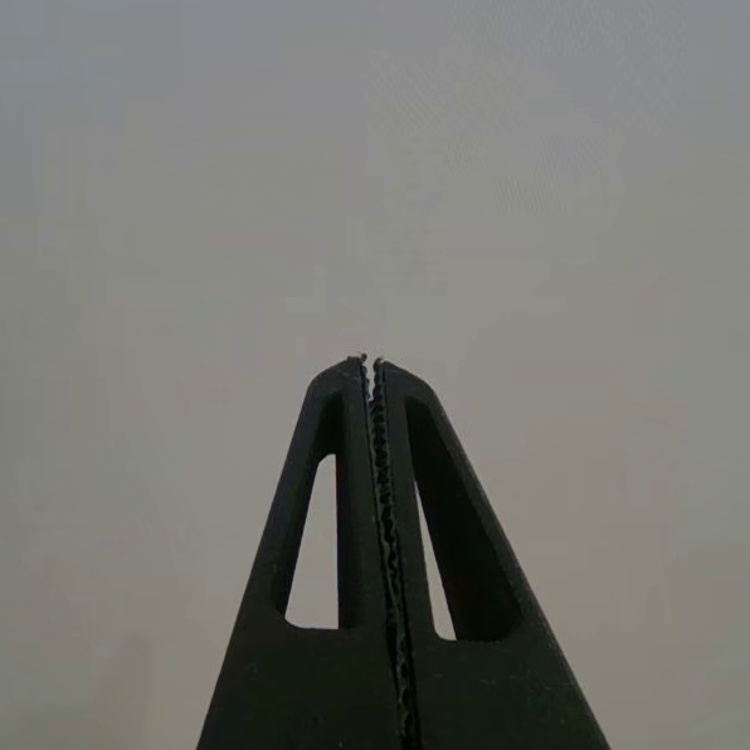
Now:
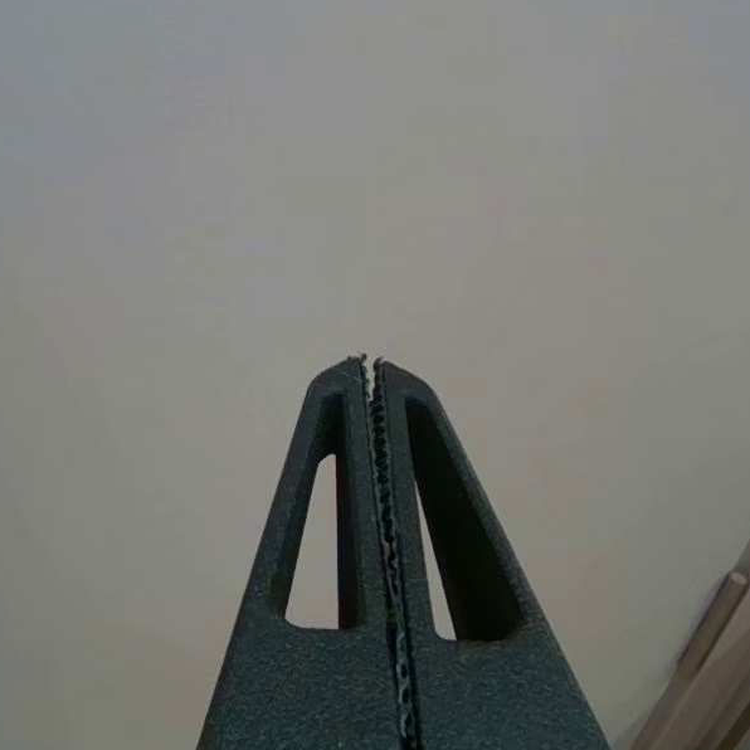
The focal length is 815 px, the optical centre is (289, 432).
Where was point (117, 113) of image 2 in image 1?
[207, 383]
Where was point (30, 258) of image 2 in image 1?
[82, 488]
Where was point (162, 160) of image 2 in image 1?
[253, 436]
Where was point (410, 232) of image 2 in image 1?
[537, 557]
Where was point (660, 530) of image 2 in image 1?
out of view
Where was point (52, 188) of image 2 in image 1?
[117, 433]
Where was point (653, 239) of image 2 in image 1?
out of view
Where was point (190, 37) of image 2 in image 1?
[314, 328]
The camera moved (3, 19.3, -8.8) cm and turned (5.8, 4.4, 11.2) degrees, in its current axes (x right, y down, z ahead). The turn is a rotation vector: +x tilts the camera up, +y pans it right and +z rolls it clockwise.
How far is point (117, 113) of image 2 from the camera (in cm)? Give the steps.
Match in image 1: (207, 383)
Lens distortion: small
With the camera's turn undone = (207, 383) rotated by (-5.8, -4.4, -11.2) degrees = (144, 488)
Parallax in y = 488 - 113 = 375 px
Pixels from centre = 488 - 432 = 56 px
Depth = (focal length * move down - pixels from centre * move ahead) / parallax = (815 * 19.3 - 56 * (-8.8)) / 375 = (15729.5 - (-492.8)) / 375 = 16222.3 / 375 = 43.3 cm
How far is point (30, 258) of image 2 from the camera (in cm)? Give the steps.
Match in image 1: (82, 488)
Lens distortion: small
With the camera's turn undone = (82, 488) rotated by (-5.8, -4.4, -11.2) degrees = (34, 621)
Parallax in y = 621 - 258 = 363 px
Pixels from centre = 621 - 432 = 189 px
Depth = (focal length * move down - pixels from centre * move ahead) / parallax = (815 * 19.3 - 189 * (-8.8)) / 363 = (15729.5 - (-1663.2)) / 363 = 17392.7 / 363 = 47.9 cm
